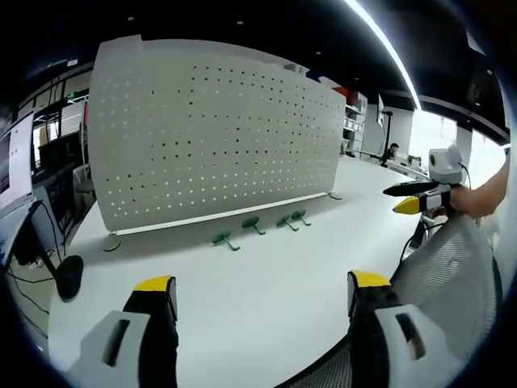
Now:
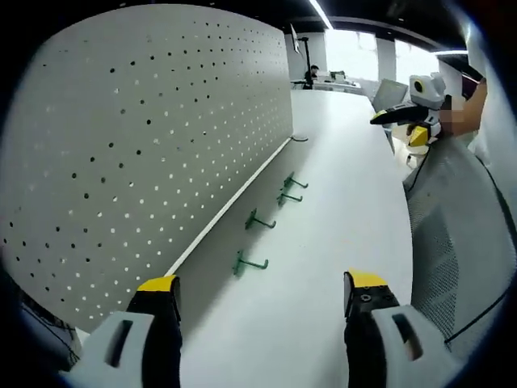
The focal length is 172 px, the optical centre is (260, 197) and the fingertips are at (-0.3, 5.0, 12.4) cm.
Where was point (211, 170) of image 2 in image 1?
[242, 178]
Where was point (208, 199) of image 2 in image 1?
[231, 195]
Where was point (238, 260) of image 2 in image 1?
[221, 237]
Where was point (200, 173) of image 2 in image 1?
[234, 175]
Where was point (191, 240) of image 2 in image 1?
[199, 215]
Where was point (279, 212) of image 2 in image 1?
[274, 230]
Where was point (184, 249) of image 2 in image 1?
[191, 217]
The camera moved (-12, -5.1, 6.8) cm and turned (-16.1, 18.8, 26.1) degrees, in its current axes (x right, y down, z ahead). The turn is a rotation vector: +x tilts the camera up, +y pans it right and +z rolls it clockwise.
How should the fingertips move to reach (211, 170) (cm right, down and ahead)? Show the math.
Same point in image 1: (242, 178)
Lens distortion: small
Without the rotation = (242, 178) rotated by (16.1, -18.8, -26.1) degrees = (159, 149)
Parallax in x = 159 - 211 = -52 px
Pixels from centre = 159 - 260 = -101 px
Depth = (focal length * move right - pixels from centre * move ahead) / parallax = (172 * (-12) - (-101) * 6.8) / (-52) = (-2064 - (-686.8)) / (-52) = -1377.2 / (-52) = 26.5 cm
Right of the camera: about -8.0 cm
Down from the camera: about -4.4 cm
Offset = (right, down, depth) - fingertips = (-8.0, -4.4, 26.5) - (-0.3, 5.0, 12.4) = (-7.7, -9.4, 14.1) cm
Would the fingertips close on that exact spot? no
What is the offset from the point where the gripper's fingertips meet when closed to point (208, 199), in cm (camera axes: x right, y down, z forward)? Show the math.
Same point in image 1: (231, 195)
Lens distortion: small
Without the rotation = (231, 195) rotated by (16.1, -18.8, -26.1) degrees = (157, 173)
Parallax in x = 157 - 208 = -51 px
Pixels from centre = 157 - 260 = -103 px
Depth = (focal length * move right - pixels from centre * move ahead) / parallax = (172 * (-12) - (-103) * 6.8) / (-51) = (-2064 - (-700.4)) / (-51) = -1363.6 / (-51) = 26.7 cm
Right of the camera: about -8.5 cm
Down from the camera: about 0.2 cm
Offset = (right, down, depth) - fingertips = (-8.5, 0.2, 26.7) - (-0.3, 5.0, 12.4) = (-8.2, -4.8, 14.3) cm
Would the fingertips close on that exact spot? no
